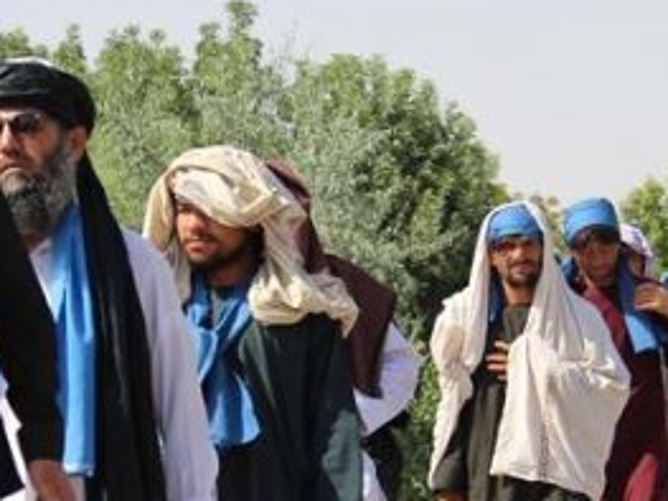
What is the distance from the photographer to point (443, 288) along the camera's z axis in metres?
36.8

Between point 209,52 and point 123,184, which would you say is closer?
point 123,184

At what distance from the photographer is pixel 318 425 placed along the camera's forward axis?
8752 millimetres

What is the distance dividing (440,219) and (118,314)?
29.7 metres

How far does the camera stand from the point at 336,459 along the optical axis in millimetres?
8626

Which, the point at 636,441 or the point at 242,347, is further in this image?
the point at 636,441

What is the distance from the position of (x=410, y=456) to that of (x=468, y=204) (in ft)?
40.5

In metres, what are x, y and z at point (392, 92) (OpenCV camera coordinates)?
(0.70, -1.90, 38.37)

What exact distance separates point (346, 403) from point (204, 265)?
0.54 metres

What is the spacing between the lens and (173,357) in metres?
7.33

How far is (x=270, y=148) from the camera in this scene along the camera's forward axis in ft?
115

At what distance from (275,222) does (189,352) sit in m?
1.35

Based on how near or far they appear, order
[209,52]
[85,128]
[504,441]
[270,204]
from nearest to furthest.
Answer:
[85,128] → [270,204] → [504,441] → [209,52]

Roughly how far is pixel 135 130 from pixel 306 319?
2694cm

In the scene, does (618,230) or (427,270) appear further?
(427,270)

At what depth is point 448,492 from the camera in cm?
1215

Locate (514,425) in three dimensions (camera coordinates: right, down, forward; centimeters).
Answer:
(68, 66, 1194)

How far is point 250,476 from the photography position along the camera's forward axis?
8.61 m

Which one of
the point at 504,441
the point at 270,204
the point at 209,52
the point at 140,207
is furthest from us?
the point at 209,52

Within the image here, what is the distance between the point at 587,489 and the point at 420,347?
18854 mm

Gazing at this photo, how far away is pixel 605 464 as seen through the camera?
12.5 meters

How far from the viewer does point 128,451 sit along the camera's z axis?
23.1 ft

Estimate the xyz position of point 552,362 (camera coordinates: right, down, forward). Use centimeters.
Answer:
(83, 42, 1205)
